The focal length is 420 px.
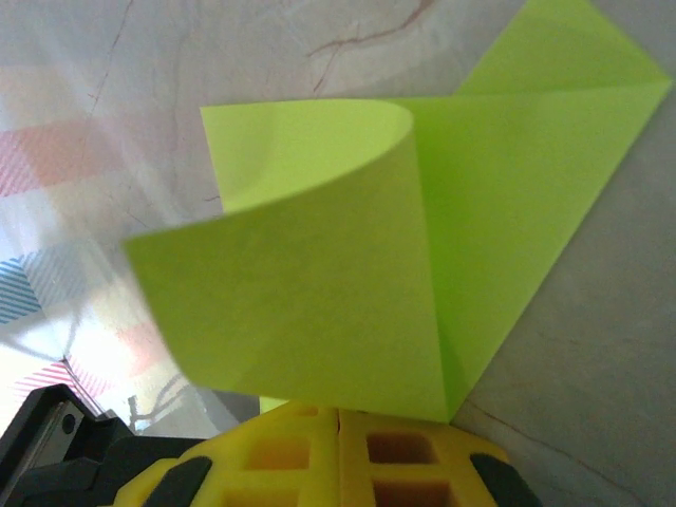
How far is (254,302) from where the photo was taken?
0.209ft

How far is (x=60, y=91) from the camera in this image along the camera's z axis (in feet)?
0.51

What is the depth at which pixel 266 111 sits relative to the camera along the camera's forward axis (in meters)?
0.07

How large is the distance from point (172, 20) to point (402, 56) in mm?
59

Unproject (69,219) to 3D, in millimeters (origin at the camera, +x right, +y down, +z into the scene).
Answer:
(-145, -20, 226)

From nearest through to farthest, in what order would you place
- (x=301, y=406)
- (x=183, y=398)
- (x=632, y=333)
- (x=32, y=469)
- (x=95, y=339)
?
1. (x=632, y=333)
2. (x=301, y=406)
3. (x=32, y=469)
4. (x=183, y=398)
5. (x=95, y=339)

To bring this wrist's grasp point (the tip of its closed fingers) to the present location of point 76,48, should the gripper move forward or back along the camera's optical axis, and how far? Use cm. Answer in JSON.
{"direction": "forward", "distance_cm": 3.6}

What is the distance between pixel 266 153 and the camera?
7.8 centimetres

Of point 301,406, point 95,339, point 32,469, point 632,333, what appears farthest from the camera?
point 95,339

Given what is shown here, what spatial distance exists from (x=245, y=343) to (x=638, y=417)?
0.176 feet

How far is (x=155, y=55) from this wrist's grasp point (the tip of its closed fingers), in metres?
0.09

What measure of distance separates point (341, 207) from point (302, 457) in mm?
43

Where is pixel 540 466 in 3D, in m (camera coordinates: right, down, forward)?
(0.031, 0.032, 0.061)

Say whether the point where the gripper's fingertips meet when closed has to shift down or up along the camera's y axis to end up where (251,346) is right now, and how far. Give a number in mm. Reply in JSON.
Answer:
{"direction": "up", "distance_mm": 20}

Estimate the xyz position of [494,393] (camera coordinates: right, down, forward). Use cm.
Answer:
(2.4, 2.1, 6.2)

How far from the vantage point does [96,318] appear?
0.928 feet

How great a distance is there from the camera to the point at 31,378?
0.62 m

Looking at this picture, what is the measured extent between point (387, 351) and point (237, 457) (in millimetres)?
28

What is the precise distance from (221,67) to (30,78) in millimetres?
152

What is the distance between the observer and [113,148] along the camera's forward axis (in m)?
0.14

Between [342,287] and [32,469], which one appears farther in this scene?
[32,469]

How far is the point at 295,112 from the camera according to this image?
0.07 meters

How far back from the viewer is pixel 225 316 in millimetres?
65

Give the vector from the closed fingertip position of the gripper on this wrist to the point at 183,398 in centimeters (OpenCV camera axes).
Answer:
(-7.3, 3.4, 10.5)

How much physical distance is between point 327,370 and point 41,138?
213mm

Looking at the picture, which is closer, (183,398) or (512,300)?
(512,300)

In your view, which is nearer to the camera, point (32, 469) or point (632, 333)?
point (632, 333)
